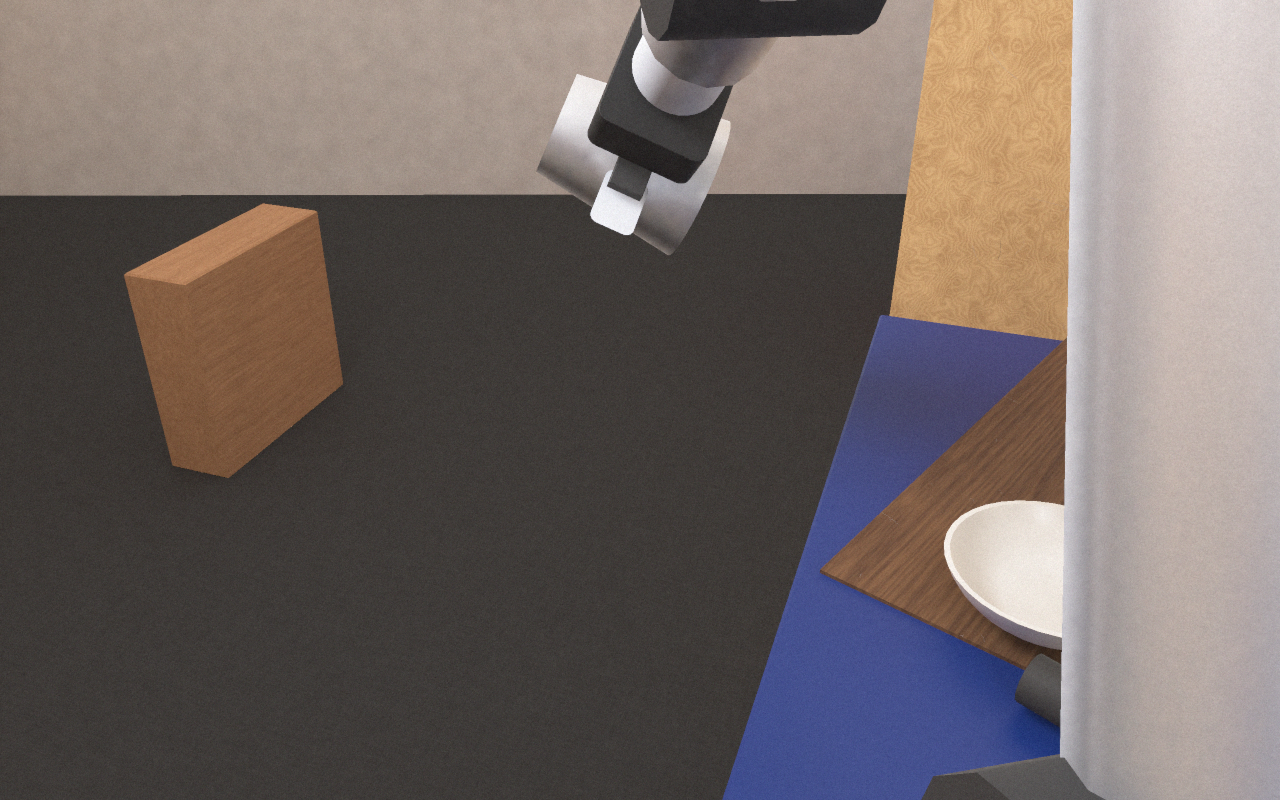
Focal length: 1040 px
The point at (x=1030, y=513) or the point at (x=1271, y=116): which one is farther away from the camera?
The point at (x=1030, y=513) is deeper.
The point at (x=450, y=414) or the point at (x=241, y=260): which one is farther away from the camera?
The point at (x=450, y=414) is deeper.
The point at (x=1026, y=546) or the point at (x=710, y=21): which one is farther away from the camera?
The point at (x=1026, y=546) is deeper.
